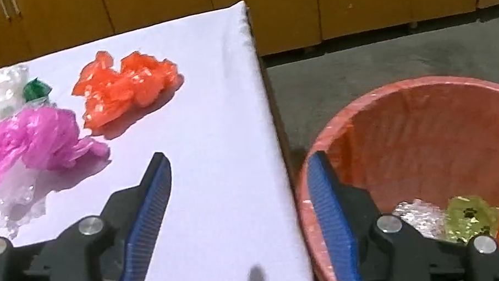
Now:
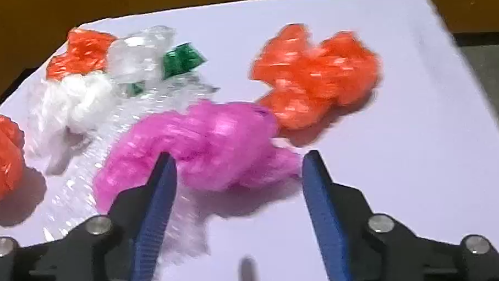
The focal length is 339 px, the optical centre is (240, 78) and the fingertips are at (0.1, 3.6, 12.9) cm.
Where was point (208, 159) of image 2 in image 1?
[28, 145]
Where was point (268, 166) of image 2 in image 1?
[71, 149]
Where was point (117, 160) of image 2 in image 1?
out of view
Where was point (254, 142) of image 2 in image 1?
[54, 132]
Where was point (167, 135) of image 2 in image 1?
[7, 132]
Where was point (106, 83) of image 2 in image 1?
out of view
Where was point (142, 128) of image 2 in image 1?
out of view
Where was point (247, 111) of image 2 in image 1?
[48, 112]
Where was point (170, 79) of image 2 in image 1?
[27, 103]
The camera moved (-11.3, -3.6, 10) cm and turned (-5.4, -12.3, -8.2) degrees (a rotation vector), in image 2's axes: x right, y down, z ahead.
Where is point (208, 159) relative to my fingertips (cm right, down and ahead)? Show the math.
In image 1: (28, 145)
Lens distortion: too large to triangulate
Depth by eye ≈ 18.3 cm
Right of the camera = (x - centre x) * depth / focal length = (208 - 240) * 18.3 / 339 = -1.7 cm
Down from the camera = (y - centre y) * depth / focal length = (159 - 78) * 18.3 / 339 = 4.4 cm
Offset = (right, down, depth) - fingertips = (-1.7, 4.4, 18.3) - (0.1, 3.6, 12.9) = (-1.8, 0.8, 5.4) cm
If I closed now, would that point be between the fingertips? no
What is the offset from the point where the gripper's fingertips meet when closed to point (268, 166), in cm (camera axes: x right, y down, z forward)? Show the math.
In image 1: (71, 149)
Lens distortion: too large to triangulate
Depth by eye ≈ 20.4 cm
Right of the camera = (x - centre x) * depth / focal length = (268 - 240) * 20.4 / 339 = 1.7 cm
Down from the camera = (y - centre y) * depth / focal length = (166 - 78) * 20.4 / 339 = 5.3 cm
Offset = (right, down, depth) - fingertips = (1.7, 5.3, 20.4) - (0.1, 3.6, 12.9) = (1.6, 1.7, 7.5) cm
If I closed now, would that point be between the fingertips? no
